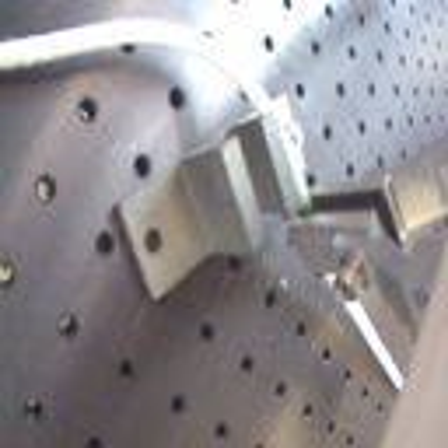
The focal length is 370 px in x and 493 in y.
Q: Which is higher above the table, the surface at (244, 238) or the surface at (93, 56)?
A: The surface at (244, 238).
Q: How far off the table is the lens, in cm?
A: Approx. 11.8 cm.
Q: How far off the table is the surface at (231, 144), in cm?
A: Approx. 2.8 cm.
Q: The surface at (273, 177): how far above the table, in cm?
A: Approx. 2.6 cm.
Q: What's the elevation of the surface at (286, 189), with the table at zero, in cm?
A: Approx. 2.8 cm.
